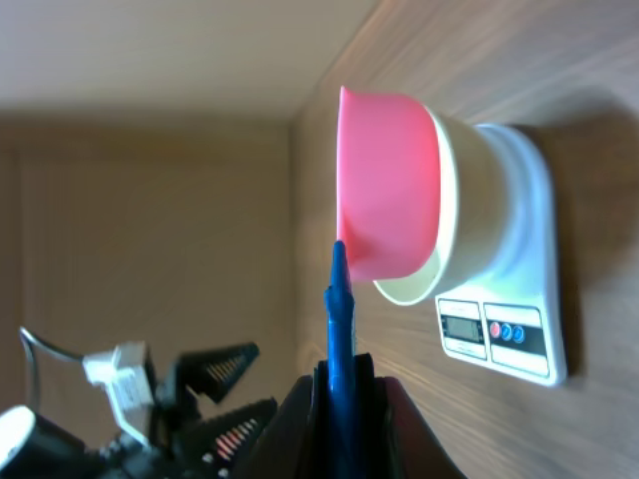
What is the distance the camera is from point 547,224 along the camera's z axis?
1.029ft

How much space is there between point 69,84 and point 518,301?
94.8cm

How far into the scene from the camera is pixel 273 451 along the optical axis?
0.063 m

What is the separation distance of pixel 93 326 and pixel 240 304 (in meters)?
0.325

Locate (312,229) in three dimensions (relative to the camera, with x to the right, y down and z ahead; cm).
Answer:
(-1.4, -2.2, 95.3)

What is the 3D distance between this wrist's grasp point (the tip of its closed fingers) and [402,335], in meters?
0.495

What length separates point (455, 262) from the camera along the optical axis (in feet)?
0.980

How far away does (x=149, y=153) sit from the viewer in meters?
1.029

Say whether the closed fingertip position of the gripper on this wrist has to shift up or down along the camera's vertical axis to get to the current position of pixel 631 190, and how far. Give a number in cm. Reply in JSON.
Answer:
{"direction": "up", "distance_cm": 6.7}

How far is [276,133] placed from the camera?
1113 millimetres

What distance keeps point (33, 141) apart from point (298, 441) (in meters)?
1.120

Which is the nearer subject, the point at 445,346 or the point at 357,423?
the point at 357,423

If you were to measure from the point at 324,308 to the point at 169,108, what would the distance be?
594 millimetres

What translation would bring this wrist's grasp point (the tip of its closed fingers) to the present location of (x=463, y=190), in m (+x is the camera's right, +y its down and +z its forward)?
(0.090, -0.067, 0.189)

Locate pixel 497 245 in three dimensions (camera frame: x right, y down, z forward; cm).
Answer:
(13.7, 0.5, 32.2)

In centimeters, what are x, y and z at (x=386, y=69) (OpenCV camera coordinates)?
(9.5, -23.9, 60.0)

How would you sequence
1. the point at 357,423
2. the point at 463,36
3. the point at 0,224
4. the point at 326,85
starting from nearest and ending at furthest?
the point at 357,423
the point at 463,36
the point at 326,85
the point at 0,224

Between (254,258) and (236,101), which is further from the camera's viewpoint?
(254,258)

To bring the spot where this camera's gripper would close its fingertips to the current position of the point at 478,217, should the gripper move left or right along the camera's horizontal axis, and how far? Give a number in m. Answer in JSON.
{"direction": "right", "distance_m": 0.105}

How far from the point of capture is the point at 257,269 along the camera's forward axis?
1.104m

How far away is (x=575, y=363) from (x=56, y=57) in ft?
3.003

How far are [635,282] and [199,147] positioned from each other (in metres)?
0.966

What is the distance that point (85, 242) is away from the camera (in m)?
0.999

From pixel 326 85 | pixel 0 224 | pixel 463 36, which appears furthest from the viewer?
pixel 0 224

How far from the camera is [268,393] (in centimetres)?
112.0

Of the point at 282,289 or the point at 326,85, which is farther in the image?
the point at 282,289

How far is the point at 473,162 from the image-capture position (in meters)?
0.295
